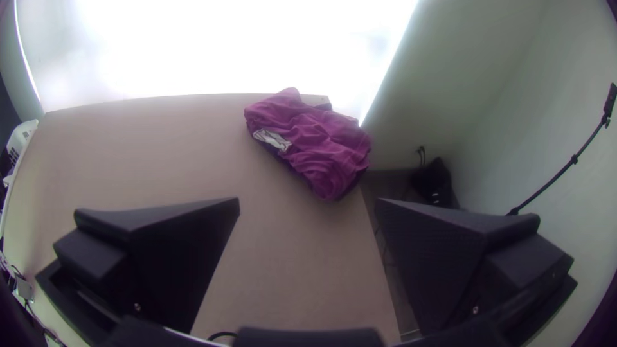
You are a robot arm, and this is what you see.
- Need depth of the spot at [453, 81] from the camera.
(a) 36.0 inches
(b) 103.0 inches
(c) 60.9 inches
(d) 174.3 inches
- a
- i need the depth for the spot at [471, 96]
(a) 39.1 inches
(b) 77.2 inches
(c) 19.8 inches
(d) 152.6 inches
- a
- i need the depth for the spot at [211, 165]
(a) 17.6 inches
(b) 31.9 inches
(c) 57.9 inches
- a
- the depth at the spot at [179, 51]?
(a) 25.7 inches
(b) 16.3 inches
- a
